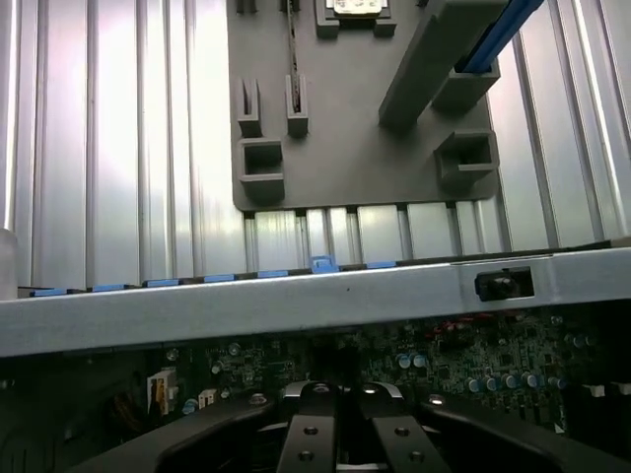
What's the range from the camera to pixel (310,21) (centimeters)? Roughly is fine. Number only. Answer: 33
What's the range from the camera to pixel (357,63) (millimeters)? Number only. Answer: 323
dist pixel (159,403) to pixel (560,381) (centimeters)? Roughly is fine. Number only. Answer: 26
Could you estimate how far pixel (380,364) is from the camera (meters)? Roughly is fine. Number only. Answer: 0.27
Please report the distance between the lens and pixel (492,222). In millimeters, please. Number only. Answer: 310
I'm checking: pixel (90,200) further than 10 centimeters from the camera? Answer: Yes.
